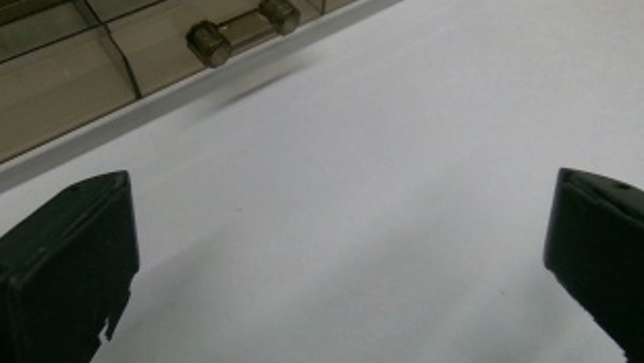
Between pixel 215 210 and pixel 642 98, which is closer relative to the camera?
pixel 215 210

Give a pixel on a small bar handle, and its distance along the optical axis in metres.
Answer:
(242, 30), 0.133 metres

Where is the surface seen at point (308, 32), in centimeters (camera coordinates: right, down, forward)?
(-0.5, -5.5, 16.3)

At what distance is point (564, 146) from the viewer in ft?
0.48

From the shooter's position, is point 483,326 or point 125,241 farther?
point 483,326

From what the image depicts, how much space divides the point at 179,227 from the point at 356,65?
0.268 ft

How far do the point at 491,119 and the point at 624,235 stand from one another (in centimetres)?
8.2

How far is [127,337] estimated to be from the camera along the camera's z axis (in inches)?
4.17

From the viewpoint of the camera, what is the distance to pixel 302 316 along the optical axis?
0.11 meters

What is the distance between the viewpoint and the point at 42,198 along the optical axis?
12.1 centimetres

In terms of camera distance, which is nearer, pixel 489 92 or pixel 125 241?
pixel 125 241

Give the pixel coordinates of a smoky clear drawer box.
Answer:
(9, 69)

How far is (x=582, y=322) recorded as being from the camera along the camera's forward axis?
119 mm

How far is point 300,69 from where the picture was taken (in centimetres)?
15.3

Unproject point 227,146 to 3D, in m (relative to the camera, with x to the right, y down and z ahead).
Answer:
(-0.029, -0.011, 0.135)

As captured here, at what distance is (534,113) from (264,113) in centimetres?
8.9

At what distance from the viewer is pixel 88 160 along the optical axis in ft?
0.42

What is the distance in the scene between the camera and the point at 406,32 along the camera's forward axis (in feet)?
0.55

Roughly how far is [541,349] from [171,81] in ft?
0.42
